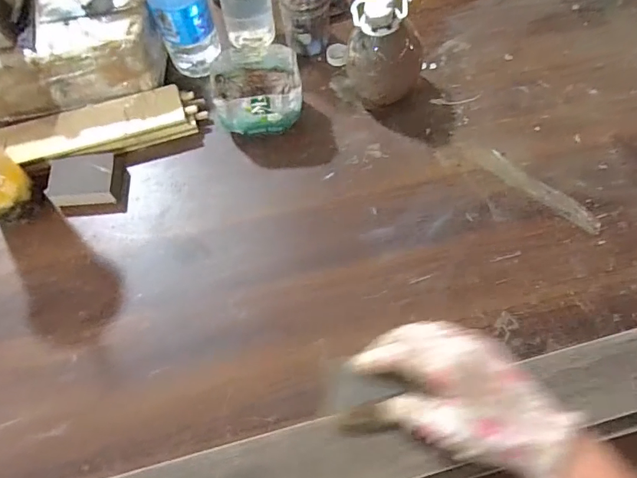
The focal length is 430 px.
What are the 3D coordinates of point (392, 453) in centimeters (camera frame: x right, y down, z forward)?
(5.9, 17.2, 34.2)

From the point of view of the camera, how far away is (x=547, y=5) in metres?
0.60

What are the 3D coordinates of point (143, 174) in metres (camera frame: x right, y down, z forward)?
(-0.208, -0.076, 0.507)

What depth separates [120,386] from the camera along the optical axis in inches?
16.50

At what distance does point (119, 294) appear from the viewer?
448 millimetres

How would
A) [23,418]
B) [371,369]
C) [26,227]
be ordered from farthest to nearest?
[26,227], [23,418], [371,369]

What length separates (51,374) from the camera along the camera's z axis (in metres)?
0.42

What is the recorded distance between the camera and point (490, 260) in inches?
18.26

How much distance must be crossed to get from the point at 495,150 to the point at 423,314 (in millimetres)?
229

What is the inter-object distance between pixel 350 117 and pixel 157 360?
356 mm

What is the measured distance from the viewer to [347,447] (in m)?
0.35

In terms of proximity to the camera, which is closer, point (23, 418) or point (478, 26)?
point (23, 418)

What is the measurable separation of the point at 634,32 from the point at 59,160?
2.500 ft

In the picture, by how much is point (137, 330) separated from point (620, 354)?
448mm

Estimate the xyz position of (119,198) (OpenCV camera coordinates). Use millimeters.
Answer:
(-229, -46, 490)

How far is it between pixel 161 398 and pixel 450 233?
0.34 meters

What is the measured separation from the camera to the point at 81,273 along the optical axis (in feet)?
1.49

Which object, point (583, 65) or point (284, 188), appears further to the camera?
point (583, 65)

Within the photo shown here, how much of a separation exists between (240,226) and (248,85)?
170mm

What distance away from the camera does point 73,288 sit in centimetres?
44.7

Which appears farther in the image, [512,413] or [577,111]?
[577,111]

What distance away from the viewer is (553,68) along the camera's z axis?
22.21 inches

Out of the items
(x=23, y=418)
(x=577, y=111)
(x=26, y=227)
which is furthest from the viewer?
(x=577, y=111)
